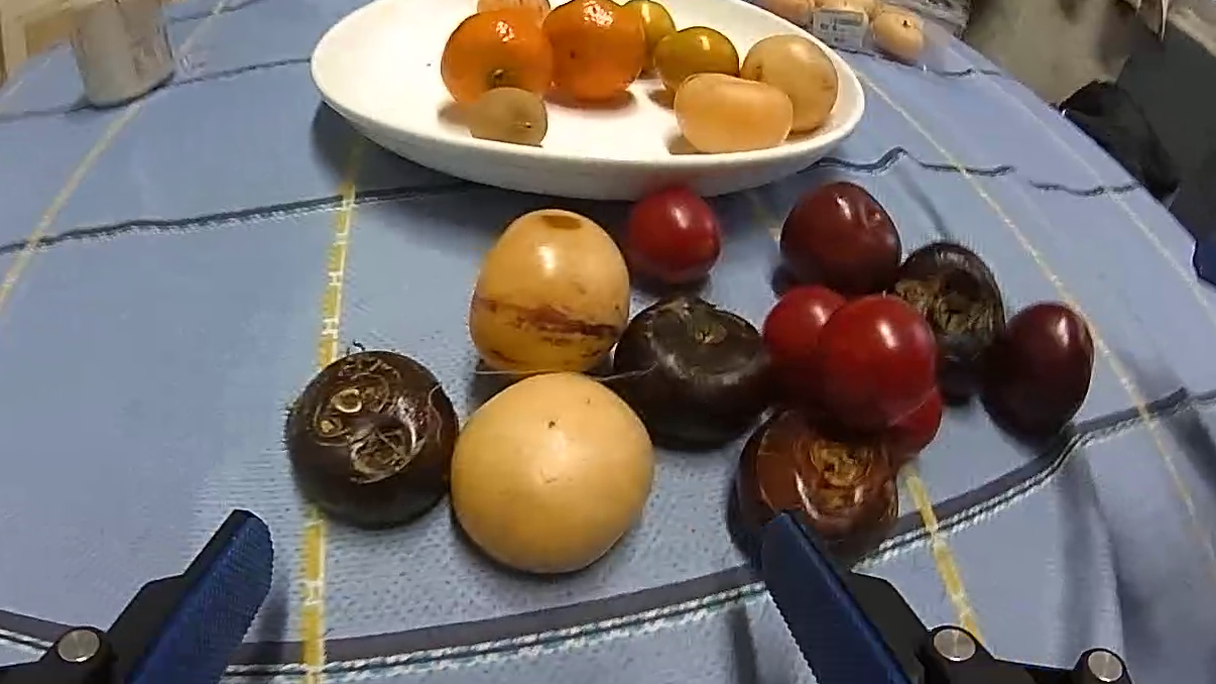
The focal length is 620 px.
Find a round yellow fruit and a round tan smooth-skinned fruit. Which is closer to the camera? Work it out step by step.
Round yellow fruit: pixel (794, 65), depth: about 22.9 cm
Round tan smooth-skinned fruit: pixel (553, 461), depth: about 12.0 cm
Comparison: 12.0 < 22.9
Answer: round tan smooth-skinned fruit
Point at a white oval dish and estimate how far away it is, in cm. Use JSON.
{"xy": [373, 65], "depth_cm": 27.9}
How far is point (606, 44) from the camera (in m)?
0.24
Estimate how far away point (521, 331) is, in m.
0.14
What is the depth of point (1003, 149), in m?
0.29
